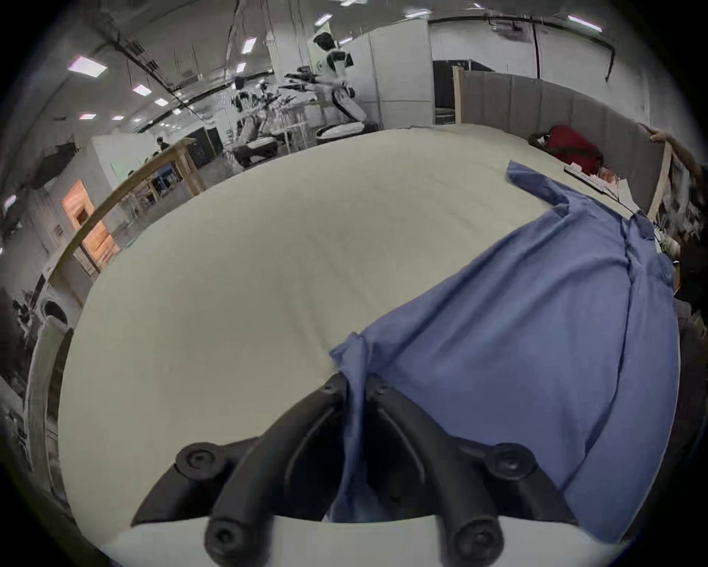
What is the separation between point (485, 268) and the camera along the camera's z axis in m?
0.154

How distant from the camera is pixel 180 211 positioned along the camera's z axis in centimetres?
50.8

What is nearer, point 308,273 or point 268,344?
point 268,344

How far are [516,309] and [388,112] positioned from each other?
3453mm

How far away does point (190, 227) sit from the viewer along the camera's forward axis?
0.368 meters

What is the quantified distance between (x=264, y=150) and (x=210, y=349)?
11.553ft

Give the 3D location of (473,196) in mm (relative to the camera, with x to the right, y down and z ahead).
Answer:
(175, -129, 260)

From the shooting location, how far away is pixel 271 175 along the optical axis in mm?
481

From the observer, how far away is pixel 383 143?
562 millimetres

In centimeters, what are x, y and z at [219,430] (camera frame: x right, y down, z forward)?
(-9.6, 10.5, 10.5)

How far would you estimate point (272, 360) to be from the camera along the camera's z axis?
14.0 cm

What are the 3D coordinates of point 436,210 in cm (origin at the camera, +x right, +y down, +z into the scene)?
(10.2, -9.2, 24.0)

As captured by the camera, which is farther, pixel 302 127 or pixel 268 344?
pixel 302 127

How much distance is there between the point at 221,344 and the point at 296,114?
4068 millimetres

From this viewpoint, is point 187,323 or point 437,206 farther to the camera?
point 437,206

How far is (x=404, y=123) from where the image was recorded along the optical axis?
7.714 ft

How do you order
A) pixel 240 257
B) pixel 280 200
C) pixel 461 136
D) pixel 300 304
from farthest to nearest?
pixel 461 136, pixel 280 200, pixel 240 257, pixel 300 304

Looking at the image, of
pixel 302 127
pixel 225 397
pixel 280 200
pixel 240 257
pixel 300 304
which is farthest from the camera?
pixel 302 127

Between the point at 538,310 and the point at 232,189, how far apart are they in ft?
2.193

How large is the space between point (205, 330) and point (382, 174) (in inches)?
14.25

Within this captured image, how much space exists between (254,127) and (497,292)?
3.789 metres

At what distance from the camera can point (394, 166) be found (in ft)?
1.230

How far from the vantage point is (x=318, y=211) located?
0.915 ft
